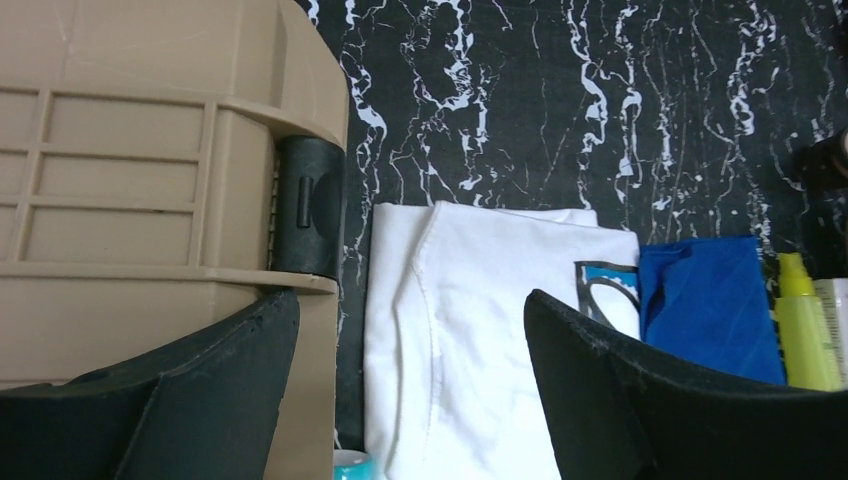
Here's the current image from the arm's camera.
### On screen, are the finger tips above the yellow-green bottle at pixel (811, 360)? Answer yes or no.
yes

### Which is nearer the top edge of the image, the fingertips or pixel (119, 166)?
pixel (119, 166)

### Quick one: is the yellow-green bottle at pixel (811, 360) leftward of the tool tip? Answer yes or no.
no

